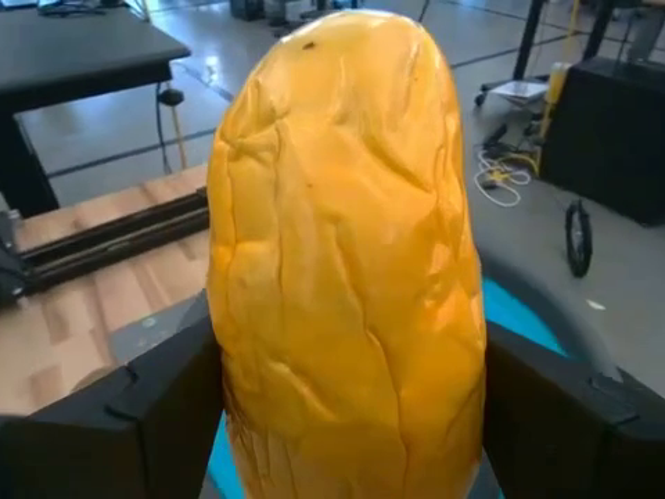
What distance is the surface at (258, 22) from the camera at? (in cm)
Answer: That's 482 centimetres.
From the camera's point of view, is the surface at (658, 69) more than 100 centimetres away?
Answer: yes
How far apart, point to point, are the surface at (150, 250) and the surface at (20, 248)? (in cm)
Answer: Somewhere around 18 centimetres.
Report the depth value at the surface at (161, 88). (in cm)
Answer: Roughly 112 centimetres from the viewpoint.
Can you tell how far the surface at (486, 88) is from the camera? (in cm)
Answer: Depth: 312 centimetres.
